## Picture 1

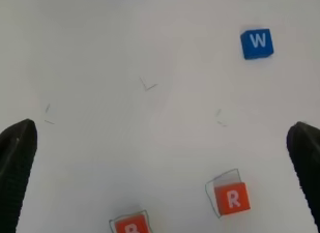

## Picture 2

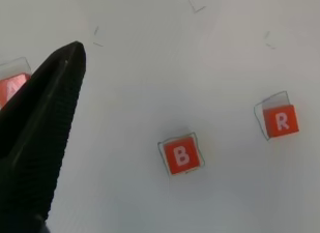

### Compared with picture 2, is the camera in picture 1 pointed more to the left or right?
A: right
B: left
A

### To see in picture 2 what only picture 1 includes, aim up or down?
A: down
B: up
B

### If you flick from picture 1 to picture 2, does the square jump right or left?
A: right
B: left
A

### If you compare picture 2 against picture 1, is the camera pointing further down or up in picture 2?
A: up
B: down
B

